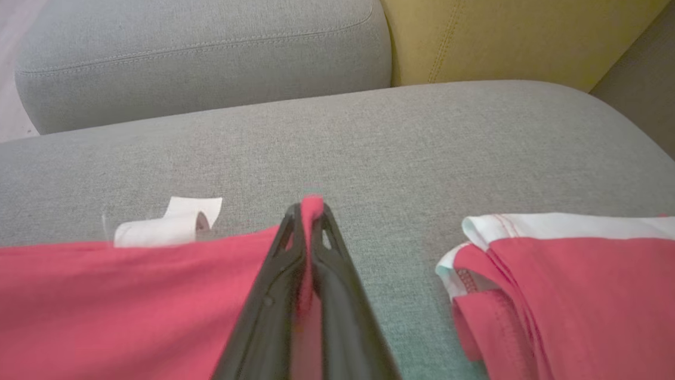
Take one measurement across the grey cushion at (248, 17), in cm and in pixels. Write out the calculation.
Physical size ≈ 50.5 cm
Edge pixels: (21, 48), (377, 0)
Apparent size = √((377 − 21)² + (48 − 0)²) = 359 px
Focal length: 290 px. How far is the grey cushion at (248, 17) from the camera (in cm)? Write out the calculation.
Distance from the camera = focal length × physical size / apparent size = 290 × 50.5 / 359 = 40.8 cm
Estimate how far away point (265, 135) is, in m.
0.236
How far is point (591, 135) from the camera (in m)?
0.231
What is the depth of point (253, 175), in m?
0.207
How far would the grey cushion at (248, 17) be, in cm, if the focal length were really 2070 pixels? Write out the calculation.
Distance from the camera = focal length × physical size / apparent size = 2070 × 50.5 / 359 = 291.2 cm
